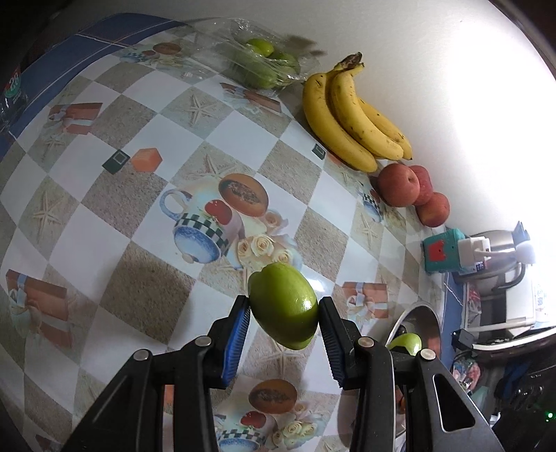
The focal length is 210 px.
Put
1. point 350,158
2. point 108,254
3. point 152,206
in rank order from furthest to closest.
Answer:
point 350,158 → point 152,206 → point 108,254

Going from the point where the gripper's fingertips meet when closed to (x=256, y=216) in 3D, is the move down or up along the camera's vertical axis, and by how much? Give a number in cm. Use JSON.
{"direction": "up", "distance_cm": 6.2}

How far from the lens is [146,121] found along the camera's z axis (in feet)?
0.529

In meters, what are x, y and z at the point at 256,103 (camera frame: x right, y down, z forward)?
(-0.033, -0.188, 0.237)

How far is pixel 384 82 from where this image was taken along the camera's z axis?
262mm

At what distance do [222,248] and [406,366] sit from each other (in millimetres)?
160

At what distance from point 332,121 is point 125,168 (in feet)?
0.839

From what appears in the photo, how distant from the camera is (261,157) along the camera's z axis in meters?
0.218

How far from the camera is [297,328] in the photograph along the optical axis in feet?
0.339

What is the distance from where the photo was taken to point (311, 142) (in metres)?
0.262

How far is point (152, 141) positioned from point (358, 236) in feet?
0.862

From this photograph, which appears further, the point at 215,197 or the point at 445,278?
the point at 445,278

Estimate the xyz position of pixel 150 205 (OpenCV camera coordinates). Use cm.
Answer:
(-11.2, -3.4, 15.5)

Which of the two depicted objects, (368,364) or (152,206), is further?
(152,206)

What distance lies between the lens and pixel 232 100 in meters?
0.217

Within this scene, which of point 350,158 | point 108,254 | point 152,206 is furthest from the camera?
point 350,158

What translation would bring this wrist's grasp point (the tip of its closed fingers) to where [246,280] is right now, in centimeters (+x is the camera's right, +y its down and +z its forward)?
(-3.1, -0.3, 5.5)

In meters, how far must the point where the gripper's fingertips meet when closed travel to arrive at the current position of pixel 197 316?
0.076

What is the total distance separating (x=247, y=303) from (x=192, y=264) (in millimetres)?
78

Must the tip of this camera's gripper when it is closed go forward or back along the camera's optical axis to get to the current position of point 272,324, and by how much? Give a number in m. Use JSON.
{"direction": "back", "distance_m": 0.026}

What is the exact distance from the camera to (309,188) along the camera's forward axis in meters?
0.238

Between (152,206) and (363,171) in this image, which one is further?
(363,171)

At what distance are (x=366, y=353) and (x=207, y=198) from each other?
6.79 inches

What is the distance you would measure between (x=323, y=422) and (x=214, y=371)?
216 mm

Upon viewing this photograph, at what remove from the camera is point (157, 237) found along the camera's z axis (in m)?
0.154

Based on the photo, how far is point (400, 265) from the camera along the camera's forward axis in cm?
30.3

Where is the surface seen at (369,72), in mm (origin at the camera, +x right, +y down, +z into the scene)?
(152, -299, 257)
